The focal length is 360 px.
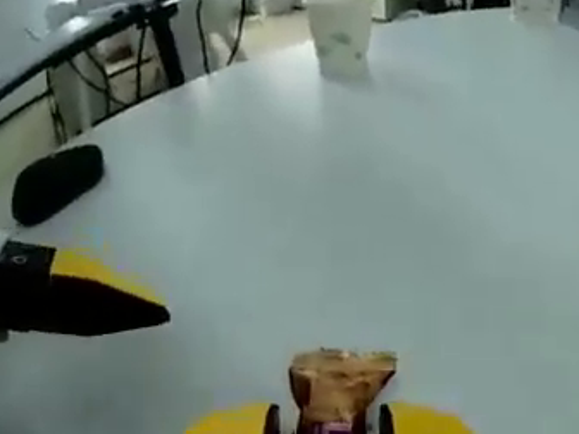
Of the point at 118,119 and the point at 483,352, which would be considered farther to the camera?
the point at 118,119

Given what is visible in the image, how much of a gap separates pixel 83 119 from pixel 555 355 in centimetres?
210.4

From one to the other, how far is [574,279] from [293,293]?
0.152 m

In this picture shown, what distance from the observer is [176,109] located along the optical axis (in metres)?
0.359

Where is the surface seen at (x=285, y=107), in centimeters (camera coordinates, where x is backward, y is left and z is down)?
(-32.0, 0.5, -9.9)

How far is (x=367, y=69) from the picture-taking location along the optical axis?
0.368m

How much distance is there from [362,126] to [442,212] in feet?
0.360

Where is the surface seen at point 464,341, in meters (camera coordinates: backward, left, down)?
(-0.141, -0.076, 0.055)

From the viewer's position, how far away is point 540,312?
142 millimetres

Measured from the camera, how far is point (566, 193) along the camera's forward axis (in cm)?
19.7

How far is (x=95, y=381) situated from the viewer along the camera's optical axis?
151 millimetres

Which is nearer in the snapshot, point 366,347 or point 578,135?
point 366,347

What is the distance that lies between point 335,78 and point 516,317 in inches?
11.62

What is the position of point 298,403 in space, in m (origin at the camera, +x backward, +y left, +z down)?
(-0.116, -0.002, 0.065)

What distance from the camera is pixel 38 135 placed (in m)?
2.555

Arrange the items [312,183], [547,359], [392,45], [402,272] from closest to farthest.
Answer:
[547,359] → [402,272] → [312,183] → [392,45]

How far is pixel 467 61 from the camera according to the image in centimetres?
37.7

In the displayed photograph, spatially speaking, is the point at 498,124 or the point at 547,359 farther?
the point at 498,124

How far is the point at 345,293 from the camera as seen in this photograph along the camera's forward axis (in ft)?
0.558

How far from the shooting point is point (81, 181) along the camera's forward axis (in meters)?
0.271

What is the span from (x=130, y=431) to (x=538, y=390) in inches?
7.07

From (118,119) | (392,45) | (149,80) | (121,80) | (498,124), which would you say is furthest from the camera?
(121,80)

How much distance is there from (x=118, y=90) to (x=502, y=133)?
302.5 centimetres
